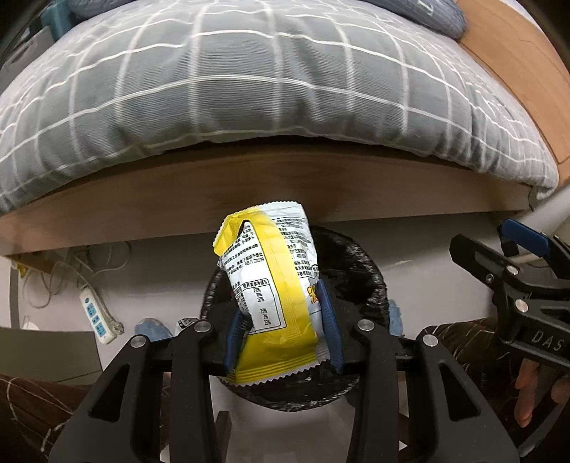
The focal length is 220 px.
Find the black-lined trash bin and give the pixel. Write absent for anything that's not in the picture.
column 360, row 271
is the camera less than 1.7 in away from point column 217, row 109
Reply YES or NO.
NO
